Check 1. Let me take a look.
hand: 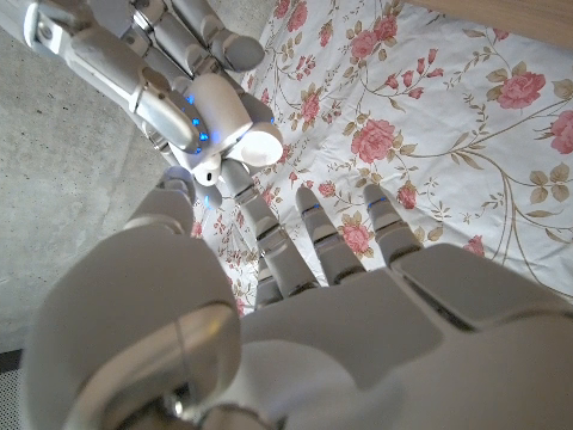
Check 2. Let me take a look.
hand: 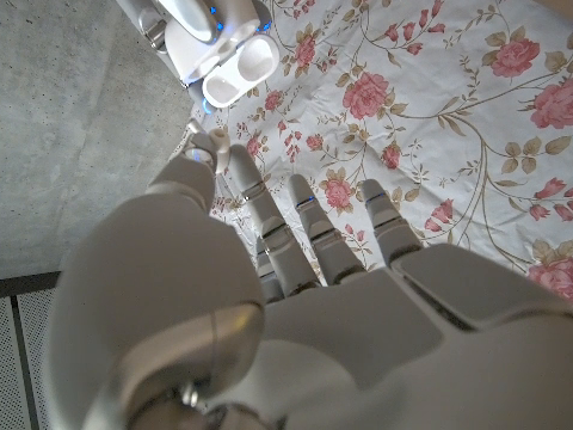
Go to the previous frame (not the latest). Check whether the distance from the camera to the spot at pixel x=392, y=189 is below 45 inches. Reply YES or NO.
YES
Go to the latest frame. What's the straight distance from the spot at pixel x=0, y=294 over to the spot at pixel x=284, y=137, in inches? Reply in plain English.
About 49.8 inches, straight-line.
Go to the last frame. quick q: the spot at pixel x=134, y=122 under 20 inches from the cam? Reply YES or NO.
NO
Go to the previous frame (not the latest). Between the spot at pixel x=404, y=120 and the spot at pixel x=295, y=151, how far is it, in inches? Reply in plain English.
Roughly 10.1 inches in a straight line.
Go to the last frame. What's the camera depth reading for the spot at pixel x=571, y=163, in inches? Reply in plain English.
About 14.2 inches from the camera.
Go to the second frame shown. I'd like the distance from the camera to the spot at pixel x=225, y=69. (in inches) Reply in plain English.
Its depth is about 6.6 inches.
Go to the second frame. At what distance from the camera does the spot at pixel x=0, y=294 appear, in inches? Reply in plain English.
38.7 inches or so.
